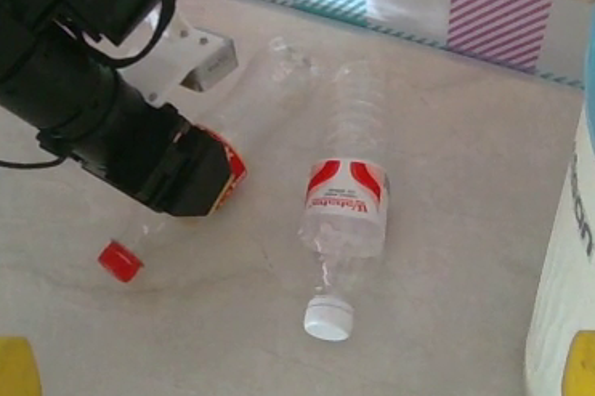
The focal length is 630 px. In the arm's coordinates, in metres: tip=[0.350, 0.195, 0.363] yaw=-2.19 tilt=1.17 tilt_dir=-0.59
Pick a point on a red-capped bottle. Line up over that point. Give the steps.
Red-capped bottle: at (121, 260)
Spot straight below the gripper: below the picture
Gap right in the picture ≈ -0.156 m
Gap up in the picture ≈ 0.196 m
Picture right, in the arm's axes = (cos(yaw), sin(yaw)) = (cos(-2.19), sin(-2.19)) = (-0.580, -0.814)
Picture up, in the arm's axes = (-sin(yaw), cos(yaw)) = (0.814, -0.580)
Move = gap right * picture right + gap up * picture up = -0.156 * (-0.580, -0.814) + 0.196 * (0.814, -0.580) = (0.250, 0.013) m
Target = tip + move = (0.350, 0.195) + (0.250, 0.013) = (0.600, 0.208) m
Distance to move = sqrt(0.250^2 + 0.013^2) = 0.250 m
Already lined up (within 0.02 m)? 0.250 >= 0.02, so no
